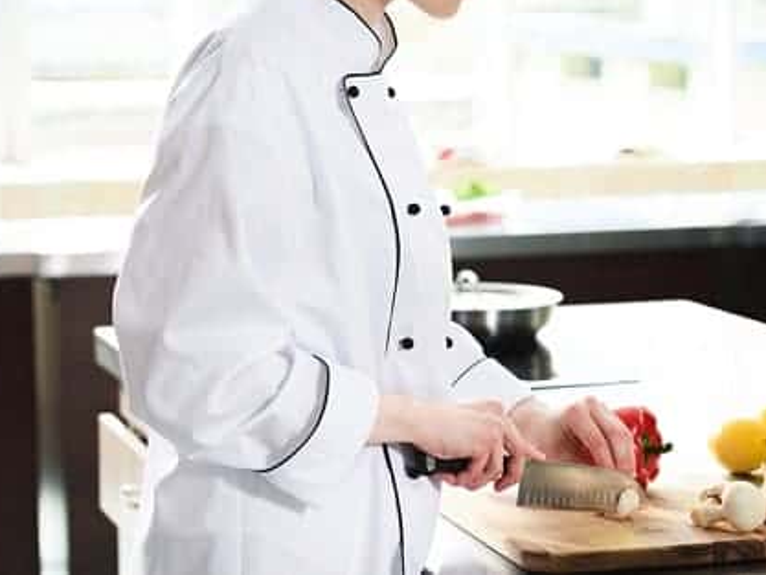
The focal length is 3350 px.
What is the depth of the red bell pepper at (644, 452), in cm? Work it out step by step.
Opposite edges: (621, 406), (645, 489)
Actual span ≈ 11.2 cm
Span in pixels = sqrt((645 - 621)^2 + (489 - 406)^2) = 86 px
Depth = focal length * actual span / span in pixels = 3350 * 11.2 / 86 = 436.3 cm
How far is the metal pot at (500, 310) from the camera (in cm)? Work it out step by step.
Opposite edges: (451, 299), (563, 299)
Actual span ≈ 18.6 cm
Span in pixels = 563 - 451 = 112 px
Depth = focal length * actual span / span in pixels = 3350 * 18.6 / 112 = 556.3 cm
